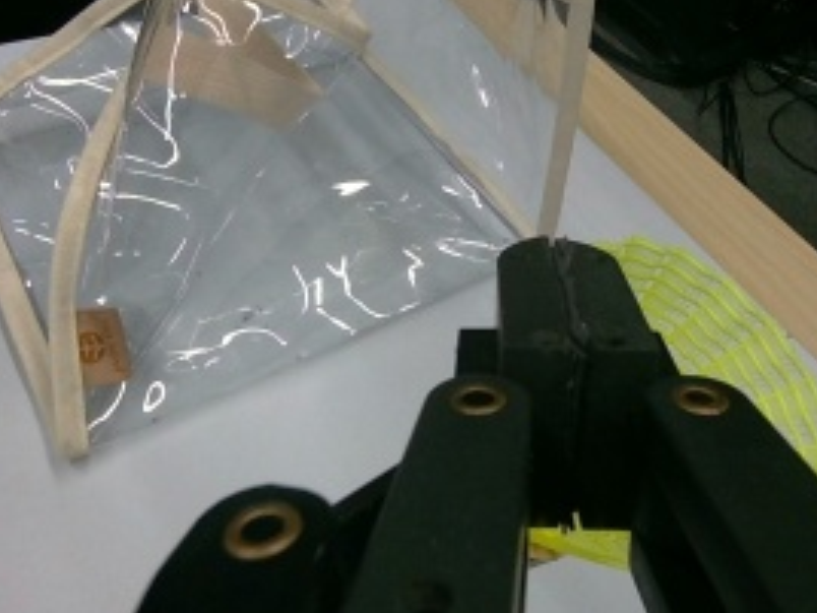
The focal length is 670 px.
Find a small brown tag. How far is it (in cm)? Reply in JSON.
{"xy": [99, 327], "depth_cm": 26.9}
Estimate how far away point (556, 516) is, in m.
0.085
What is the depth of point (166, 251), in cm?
32.9
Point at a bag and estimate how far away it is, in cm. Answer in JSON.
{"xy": [260, 160], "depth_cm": 38.3}
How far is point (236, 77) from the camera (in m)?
0.291
